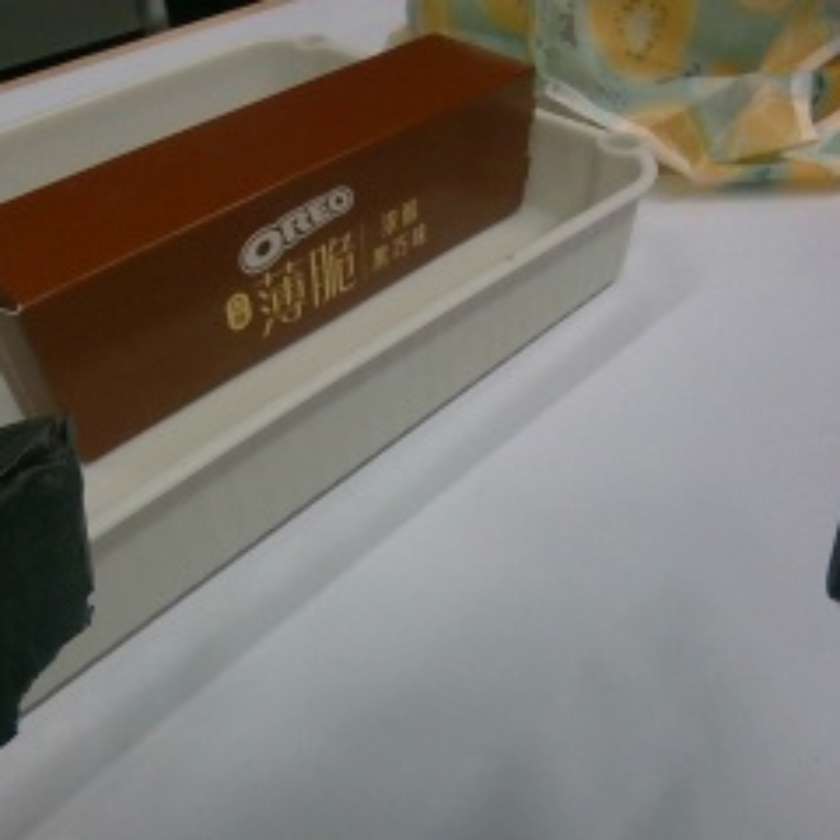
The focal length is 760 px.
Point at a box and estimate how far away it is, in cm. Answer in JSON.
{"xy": [148, 271], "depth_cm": 19.2}
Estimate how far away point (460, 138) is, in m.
0.246
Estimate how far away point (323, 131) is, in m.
0.225
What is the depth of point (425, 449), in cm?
21.1
